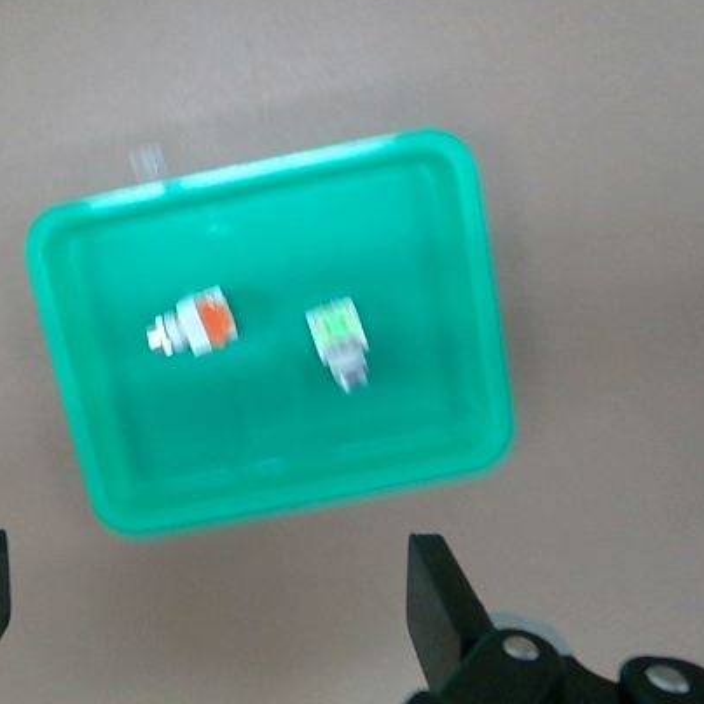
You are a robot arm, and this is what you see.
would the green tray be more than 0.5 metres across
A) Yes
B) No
B) No
